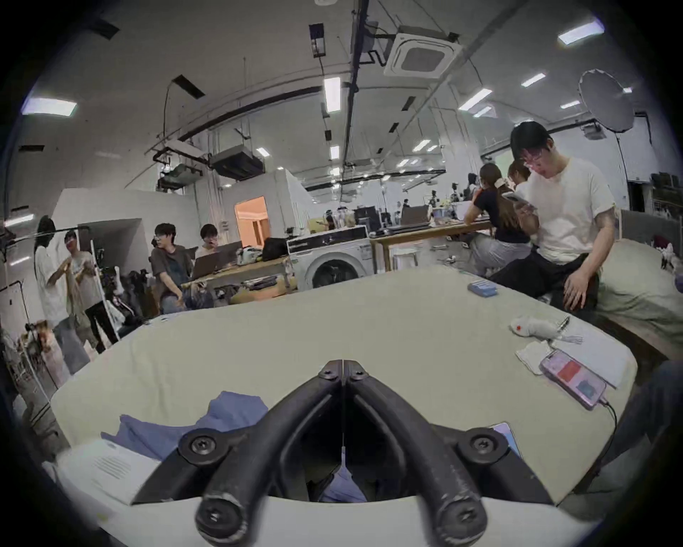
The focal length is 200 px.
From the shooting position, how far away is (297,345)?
1.810 feet

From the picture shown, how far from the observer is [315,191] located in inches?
309.46

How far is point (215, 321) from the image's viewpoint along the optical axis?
2.808ft

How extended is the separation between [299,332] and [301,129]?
26.839 feet

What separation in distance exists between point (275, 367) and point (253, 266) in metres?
1.140

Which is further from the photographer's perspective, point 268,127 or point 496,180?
point 268,127

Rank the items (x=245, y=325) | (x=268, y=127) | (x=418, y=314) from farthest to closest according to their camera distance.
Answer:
(x=268, y=127), (x=245, y=325), (x=418, y=314)

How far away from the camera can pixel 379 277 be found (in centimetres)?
108.1

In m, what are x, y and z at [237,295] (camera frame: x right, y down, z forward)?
(-1.066, 0.226, 1.892)

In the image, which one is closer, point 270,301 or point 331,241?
point 270,301

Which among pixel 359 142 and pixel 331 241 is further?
pixel 359 142

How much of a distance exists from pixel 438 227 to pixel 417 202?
6733 millimetres

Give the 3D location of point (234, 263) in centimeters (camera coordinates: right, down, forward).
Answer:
(-95.1, -9.2, 164.7)

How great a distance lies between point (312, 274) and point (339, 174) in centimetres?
755.8

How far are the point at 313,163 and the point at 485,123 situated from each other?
22.356 feet

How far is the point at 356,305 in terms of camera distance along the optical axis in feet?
2.503

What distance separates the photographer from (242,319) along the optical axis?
823mm

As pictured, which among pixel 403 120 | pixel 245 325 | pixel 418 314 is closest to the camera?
pixel 418 314

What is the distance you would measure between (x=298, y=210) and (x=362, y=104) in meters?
4.482

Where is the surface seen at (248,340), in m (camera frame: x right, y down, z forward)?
(-0.318, 0.229, 0.619)

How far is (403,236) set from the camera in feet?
4.523

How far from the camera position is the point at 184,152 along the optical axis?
119.67 inches

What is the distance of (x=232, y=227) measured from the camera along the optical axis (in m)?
5.871
